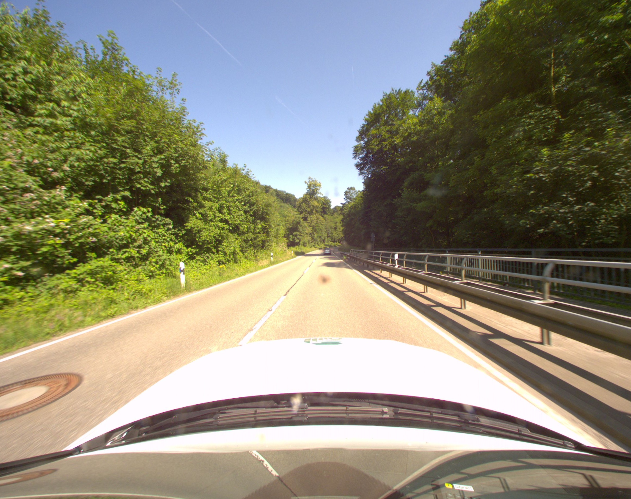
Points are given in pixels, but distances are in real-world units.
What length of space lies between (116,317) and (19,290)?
201 cm

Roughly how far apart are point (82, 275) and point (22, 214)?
182 centimetres

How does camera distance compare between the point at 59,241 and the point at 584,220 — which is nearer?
the point at 59,241

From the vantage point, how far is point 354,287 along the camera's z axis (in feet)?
30.1

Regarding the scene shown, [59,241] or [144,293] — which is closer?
[59,241]

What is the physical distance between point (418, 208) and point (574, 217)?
10.8m

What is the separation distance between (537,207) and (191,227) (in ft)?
53.0

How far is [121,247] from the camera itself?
864cm

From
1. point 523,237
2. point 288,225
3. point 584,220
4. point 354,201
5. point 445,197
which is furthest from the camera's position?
point 354,201

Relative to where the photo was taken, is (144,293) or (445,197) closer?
(144,293)

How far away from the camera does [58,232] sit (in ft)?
20.0

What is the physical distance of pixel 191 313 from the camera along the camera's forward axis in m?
5.88

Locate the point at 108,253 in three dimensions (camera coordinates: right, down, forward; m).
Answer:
(-7.30, 0.17, 8.17)

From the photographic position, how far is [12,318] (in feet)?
14.6

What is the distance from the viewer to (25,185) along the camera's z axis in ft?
18.4

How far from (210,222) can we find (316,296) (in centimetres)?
909

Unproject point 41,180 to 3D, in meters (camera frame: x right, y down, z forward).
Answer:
(-7.14, -1.70, 6.06)

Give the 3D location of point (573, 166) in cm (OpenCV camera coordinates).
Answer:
(915, -292, 851)

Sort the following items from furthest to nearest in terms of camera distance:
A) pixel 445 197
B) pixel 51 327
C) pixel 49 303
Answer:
pixel 445 197
pixel 49 303
pixel 51 327

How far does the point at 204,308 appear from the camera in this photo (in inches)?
246

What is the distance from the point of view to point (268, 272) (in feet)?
53.5

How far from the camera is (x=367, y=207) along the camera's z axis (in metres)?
45.9

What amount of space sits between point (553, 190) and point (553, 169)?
126 cm
